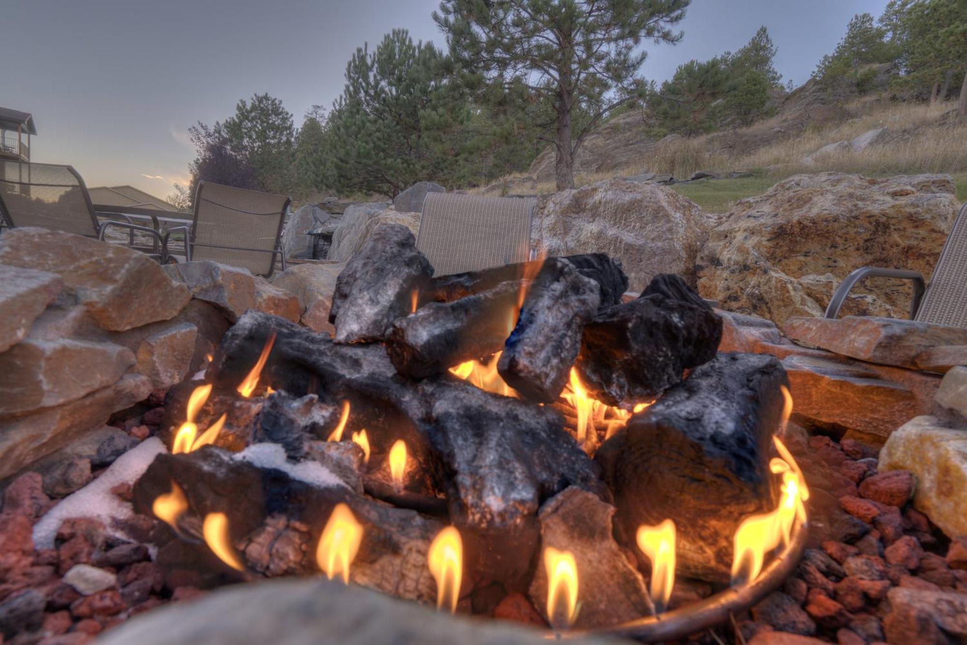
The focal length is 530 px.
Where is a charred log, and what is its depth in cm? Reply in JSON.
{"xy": [700, 460], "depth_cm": 52.3}
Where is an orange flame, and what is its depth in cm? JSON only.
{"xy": [772, 522], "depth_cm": 50.9}
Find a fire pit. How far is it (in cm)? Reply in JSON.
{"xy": [491, 448], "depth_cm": 56.0}
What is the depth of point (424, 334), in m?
0.654
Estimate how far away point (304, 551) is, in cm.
48.1
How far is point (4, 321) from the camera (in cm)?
54.3
